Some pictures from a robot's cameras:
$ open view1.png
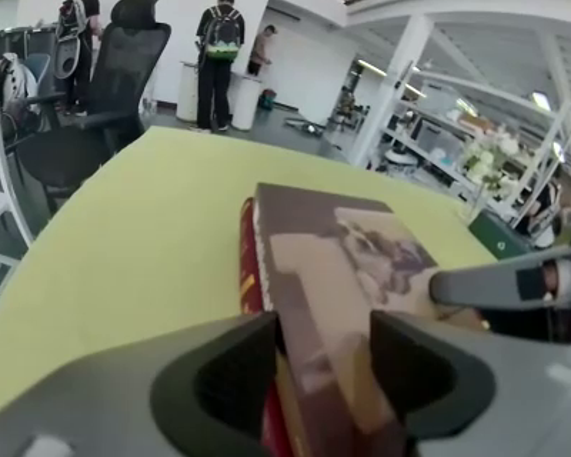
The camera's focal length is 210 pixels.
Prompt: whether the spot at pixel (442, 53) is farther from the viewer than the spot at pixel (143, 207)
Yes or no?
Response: yes

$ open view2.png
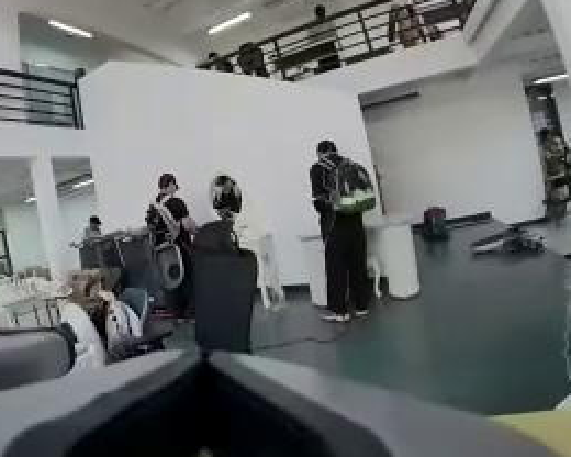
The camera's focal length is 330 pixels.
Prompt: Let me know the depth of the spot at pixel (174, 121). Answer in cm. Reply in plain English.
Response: Along the camera's viewing axis, the spot at pixel (174, 121) is 373.3 cm out.

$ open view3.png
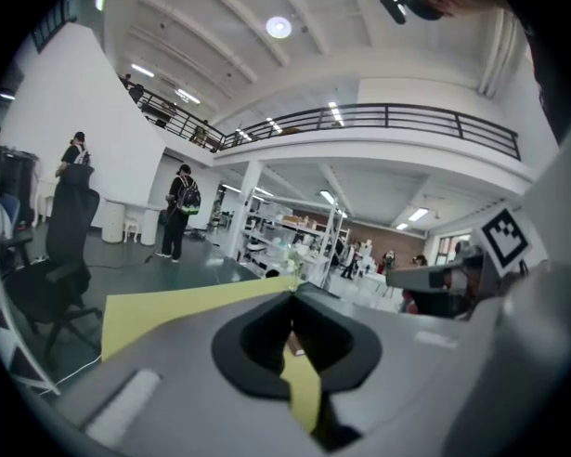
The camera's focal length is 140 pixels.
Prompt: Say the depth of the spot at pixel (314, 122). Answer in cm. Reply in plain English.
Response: The estimated depth of the spot at pixel (314, 122) from the camera is 234.9 cm.

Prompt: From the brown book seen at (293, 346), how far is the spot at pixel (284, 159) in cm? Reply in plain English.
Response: A straight line from the brown book seen at (293, 346) to the spot at pixel (284, 159) would be 277.4 cm long.

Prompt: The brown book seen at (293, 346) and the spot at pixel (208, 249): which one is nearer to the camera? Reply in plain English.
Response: In this photo, of the brown book seen at (293, 346) and the spot at pixel (208, 249), the one closer to the camera is the brown book seen at (293, 346).

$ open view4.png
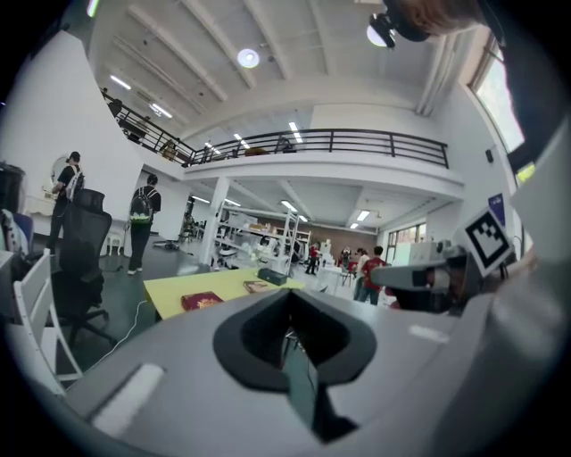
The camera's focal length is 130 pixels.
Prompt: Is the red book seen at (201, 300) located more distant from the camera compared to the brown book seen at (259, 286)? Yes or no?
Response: no

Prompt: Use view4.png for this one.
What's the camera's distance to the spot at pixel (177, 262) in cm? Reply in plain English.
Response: Relative to the camera, the spot at pixel (177, 262) sits at a depth of 249.9 cm.

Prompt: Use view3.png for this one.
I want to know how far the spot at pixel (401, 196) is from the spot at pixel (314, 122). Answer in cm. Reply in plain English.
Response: A straight line from the spot at pixel (401, 196) to the spot at pixel (314, 122) would be 279.9 cm long.

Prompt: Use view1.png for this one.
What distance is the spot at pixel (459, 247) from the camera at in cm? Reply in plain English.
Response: The estimated depth of the spot at pixel (459, 247) from the camera is 40.3 cm.

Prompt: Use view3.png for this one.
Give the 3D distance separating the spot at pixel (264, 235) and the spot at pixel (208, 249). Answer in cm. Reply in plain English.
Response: Measured point to point, the spot at pixel (264, 235) and the spot at pixel (208, 249) are 164.5 cm apart.

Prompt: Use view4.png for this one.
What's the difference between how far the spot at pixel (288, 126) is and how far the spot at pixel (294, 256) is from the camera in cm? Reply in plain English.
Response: Depth-wise, the spot at pixel (288, 126) exceeds the spot at pixel (294, 256) by 208.2 cm.

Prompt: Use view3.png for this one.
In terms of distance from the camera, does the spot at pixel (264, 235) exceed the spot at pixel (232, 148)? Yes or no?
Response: no

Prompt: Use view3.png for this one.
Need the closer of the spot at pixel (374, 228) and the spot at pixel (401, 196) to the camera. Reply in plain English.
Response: Between the spot at pixel (374, 228) and the spot at pixel (401, 196), the lens is nearest to the spot at pixel (401, 196).

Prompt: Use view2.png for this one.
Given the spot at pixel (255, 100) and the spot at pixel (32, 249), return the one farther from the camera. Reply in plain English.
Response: Measured from the camera, the farther of the spot at pixel (255, 100) and the spot at pixel (32, 249) is the spot at pixel (32, 249).

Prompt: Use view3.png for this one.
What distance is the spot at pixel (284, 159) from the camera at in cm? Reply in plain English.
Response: The photo places the spot at pixel (284, 159) at a depth of 255.5 cm.

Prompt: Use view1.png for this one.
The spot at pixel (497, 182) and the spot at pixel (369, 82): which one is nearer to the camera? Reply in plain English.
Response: Of the spot at pixel (497, 182) and the spot at pixel (369, 82), the camera is closer to the spot at pixel (497, 182).

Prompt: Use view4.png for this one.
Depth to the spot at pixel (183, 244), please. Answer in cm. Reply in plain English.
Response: The camera depth at the spot at pixel (183, 244) is 454.6 cm.

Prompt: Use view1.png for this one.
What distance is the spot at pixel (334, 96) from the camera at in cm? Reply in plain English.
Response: As far as I can tell, the spot at pixel (334, 96) is 507.9 cm from the camera.

